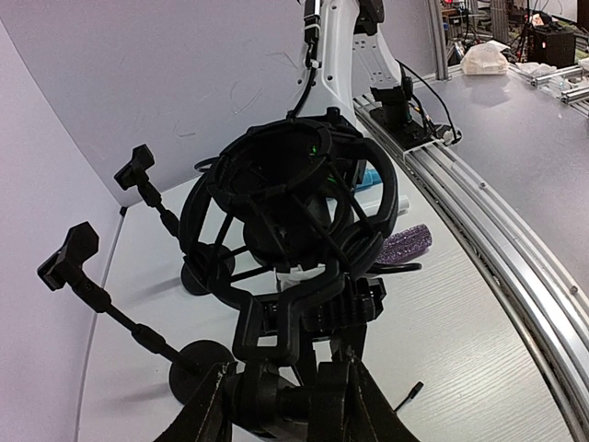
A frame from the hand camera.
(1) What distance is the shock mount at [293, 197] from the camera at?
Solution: 11.2 cm.
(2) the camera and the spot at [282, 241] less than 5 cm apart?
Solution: No.
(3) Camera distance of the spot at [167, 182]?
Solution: 87.5 cm.
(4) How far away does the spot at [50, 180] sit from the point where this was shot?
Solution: 59.3 cm.
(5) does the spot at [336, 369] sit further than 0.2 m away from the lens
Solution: No.
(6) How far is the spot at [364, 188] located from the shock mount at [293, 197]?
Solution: 49.9 cm.
